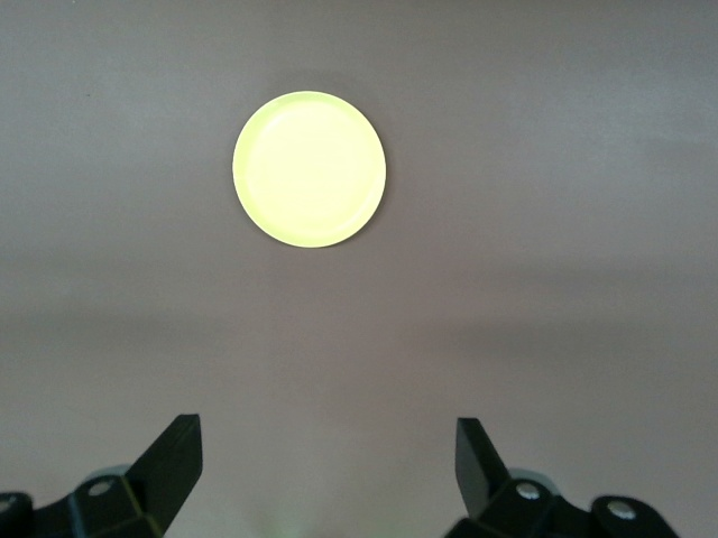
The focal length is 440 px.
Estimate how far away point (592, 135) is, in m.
0.529
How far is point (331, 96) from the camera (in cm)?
51.1
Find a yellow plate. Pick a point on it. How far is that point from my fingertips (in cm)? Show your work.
Where the fingertips would meet: pixel (333, 428), depth ≈ 16.4 cm
Yellow plate: pixel (310, 165), depth ≈ 53.8 cm
Ahead = object depth − fingertip depth = 53.8 − 16.4 = 37.4 cm
Right of the fingertips ≈ -5.3 cm
Down from the fingertips ≈ -19.0 cm
Straight-line distance = √(ahead² + right² + down²) = √(37.4² + (-5.3)² + (-19.0)²) = 42.3 cm
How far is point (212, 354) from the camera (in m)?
0.600
